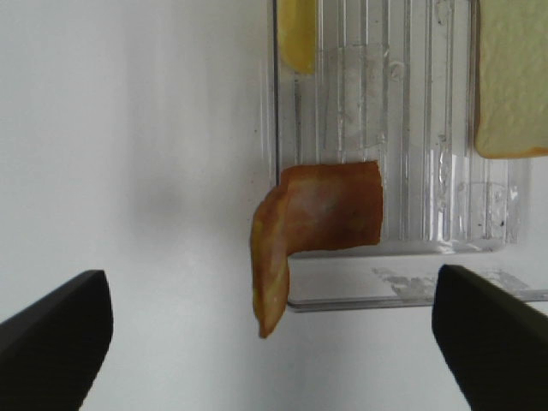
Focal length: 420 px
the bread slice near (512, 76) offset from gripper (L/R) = 10.7 cm to the right
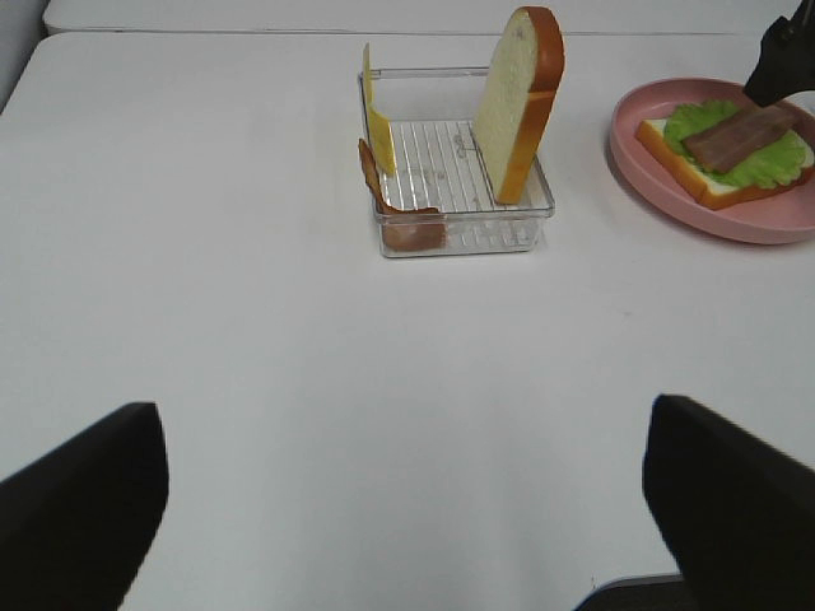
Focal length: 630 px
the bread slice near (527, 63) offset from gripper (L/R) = 9.4 cm to the right
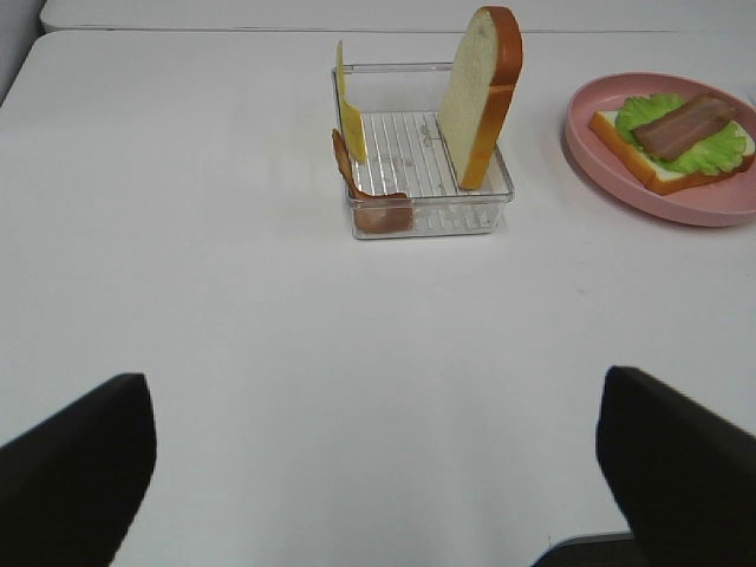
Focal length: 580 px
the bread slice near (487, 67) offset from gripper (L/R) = 9.3 cm to the right
